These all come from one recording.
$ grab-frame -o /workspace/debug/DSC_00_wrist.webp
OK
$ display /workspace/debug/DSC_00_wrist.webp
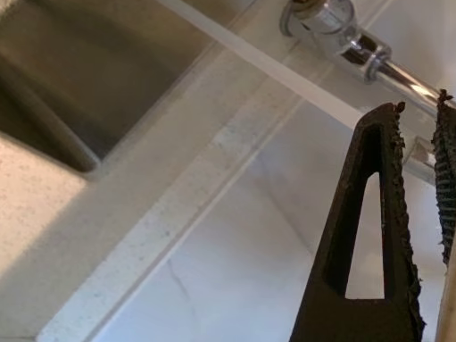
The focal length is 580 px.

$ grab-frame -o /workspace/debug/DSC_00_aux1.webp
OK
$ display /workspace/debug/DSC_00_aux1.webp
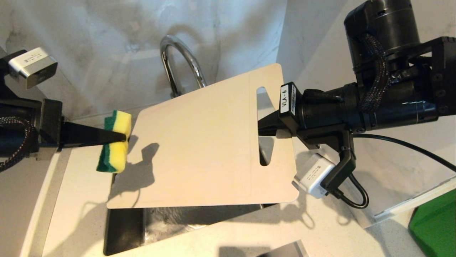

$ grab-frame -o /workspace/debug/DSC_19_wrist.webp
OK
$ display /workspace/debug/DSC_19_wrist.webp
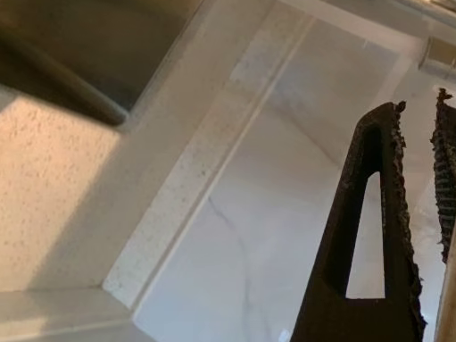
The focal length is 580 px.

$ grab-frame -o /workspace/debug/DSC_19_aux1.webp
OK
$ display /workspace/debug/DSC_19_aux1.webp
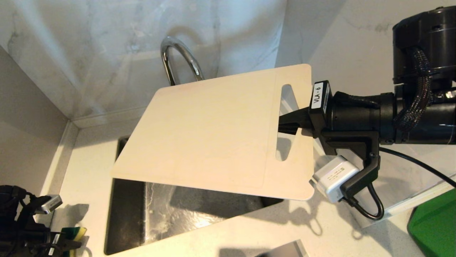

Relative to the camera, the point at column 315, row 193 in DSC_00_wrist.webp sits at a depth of 0.59 metres.
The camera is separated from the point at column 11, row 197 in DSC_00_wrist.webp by 0.48 metres.
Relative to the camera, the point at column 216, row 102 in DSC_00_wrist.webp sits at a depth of 0.59 metres.
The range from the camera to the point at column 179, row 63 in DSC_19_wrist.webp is 0.57 metres.
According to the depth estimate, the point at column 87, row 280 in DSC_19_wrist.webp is 0.63 metres from the camera.
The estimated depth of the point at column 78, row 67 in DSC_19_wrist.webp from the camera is 0.60 metres.
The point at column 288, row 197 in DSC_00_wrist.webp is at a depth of 0.60 metres.
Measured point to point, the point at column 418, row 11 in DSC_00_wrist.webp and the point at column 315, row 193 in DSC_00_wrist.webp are 0.23 metres apart.
